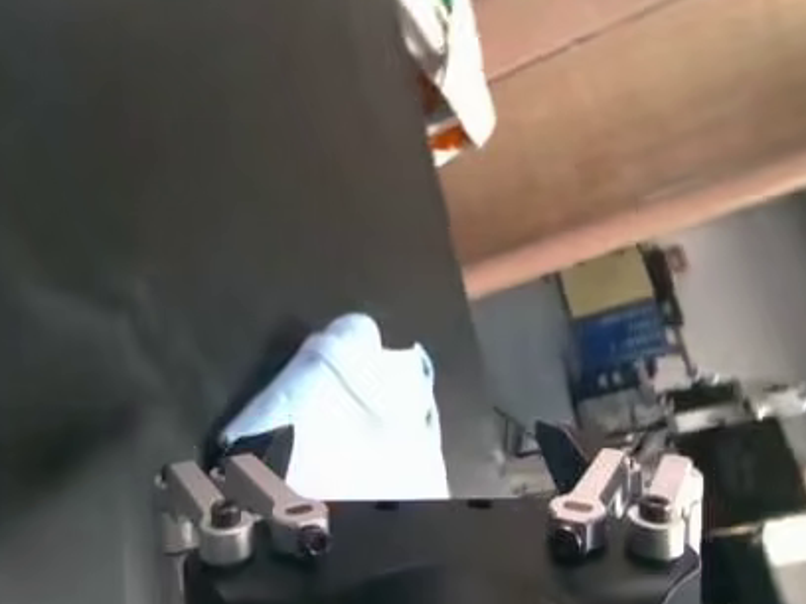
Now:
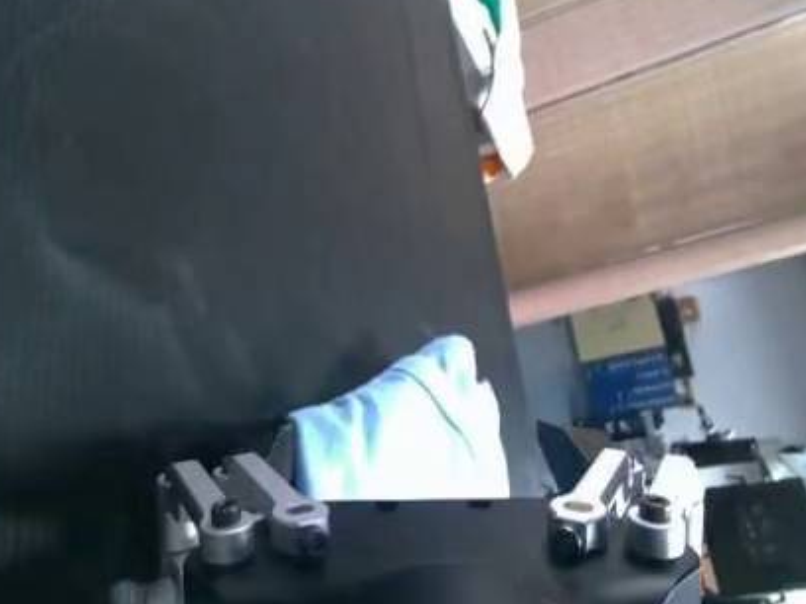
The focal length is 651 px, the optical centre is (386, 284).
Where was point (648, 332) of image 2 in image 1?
[638, 284]
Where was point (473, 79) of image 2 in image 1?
[429, 59]
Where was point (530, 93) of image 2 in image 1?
[490, 64]
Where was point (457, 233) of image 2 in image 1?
[403, 217]
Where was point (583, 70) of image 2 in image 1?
[547, 34]
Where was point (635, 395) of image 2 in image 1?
[627, 347]
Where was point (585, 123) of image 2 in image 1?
[551, 87]
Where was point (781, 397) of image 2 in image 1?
[769, 339]
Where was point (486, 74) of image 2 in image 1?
[441, 52]
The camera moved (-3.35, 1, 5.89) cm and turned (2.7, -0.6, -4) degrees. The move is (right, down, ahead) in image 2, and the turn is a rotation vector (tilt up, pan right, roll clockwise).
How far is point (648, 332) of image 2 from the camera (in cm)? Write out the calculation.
Match in image 1: (638, 284)
Lens distortion: small
With the camera's turn undone = (638, 284) rotated by (-2.7, 0.6, 4) degrees = (645, 333)
Shift in x = 645 - 648 = -3 px, too small to triangulate
Estimated depth ≈ 687.6 cm
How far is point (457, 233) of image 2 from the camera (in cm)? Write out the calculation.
Match in image 1: (403, 217)
Lens distortion: small
With the camera's turn undone = (403, 217) rotated by (-2.7, 0.6, 4) degrees = (413, 249)
Shift in x = 413 - 457 = -44 px
Pixels from centre = 413 - 386 = 27 px
Depth = (focal length · move right - pixels from centre · move ahead) / shift = (651 · (-3.35) - 27 · 5.89) / (-44) = (-2180.85 - 159.03) / (-44) = -2339.88 / (-44) = 53.2 cm
